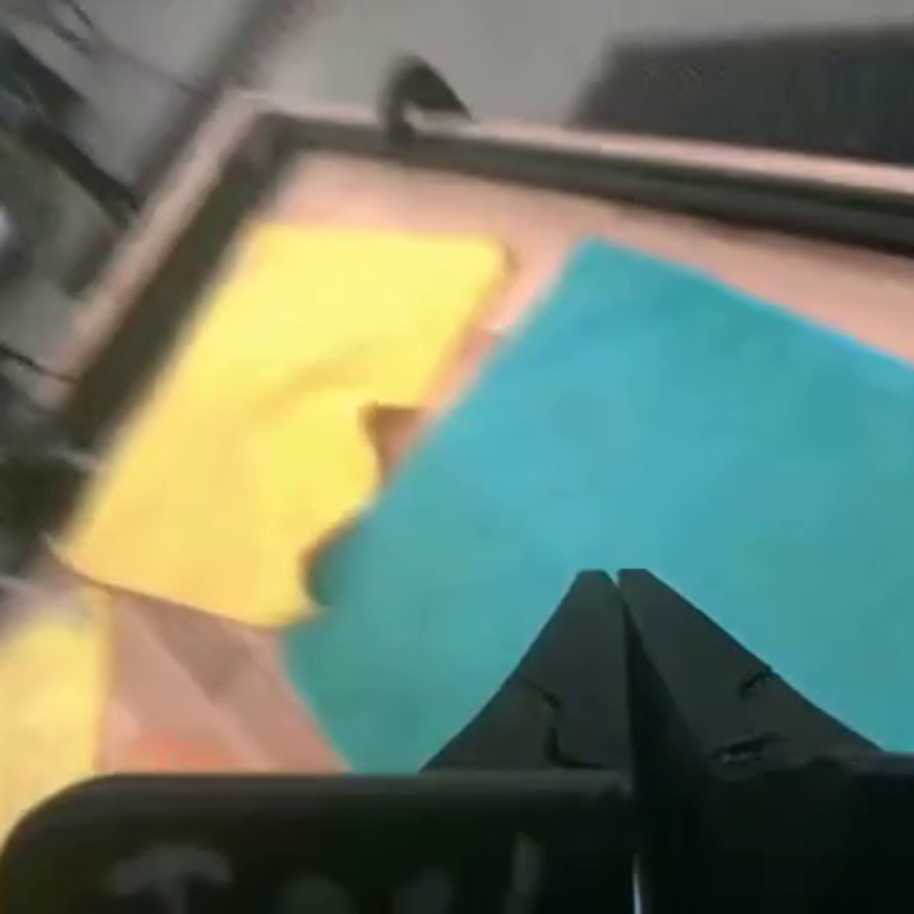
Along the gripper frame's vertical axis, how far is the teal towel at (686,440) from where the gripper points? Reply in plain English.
The up/down move of the end effector in its own frame that lines it up with the teal towel at (686,440) is 0.07 metres down.
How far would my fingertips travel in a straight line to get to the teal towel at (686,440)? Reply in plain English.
Measured from the fingertips, the teal towel at (686,440) is 0.27 metres away.
